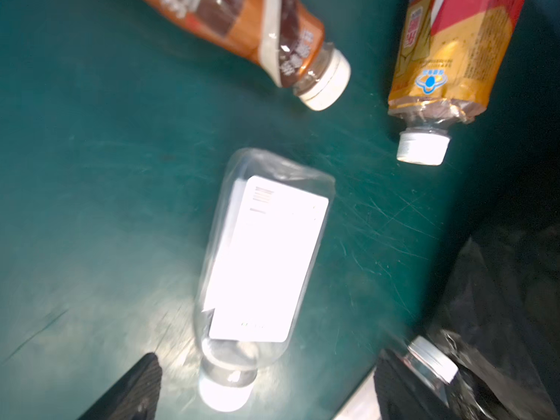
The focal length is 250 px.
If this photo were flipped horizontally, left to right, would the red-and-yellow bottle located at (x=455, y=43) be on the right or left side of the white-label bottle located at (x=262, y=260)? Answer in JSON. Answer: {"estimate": "left"}
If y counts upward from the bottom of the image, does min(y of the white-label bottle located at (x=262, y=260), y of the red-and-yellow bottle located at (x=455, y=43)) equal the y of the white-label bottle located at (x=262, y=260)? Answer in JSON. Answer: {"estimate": "yes"}
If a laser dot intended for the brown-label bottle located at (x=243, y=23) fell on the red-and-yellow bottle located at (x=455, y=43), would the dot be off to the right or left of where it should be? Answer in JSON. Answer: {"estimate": "right"}
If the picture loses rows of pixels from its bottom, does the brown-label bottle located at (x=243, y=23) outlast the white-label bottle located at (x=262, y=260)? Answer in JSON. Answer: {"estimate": "yes"}
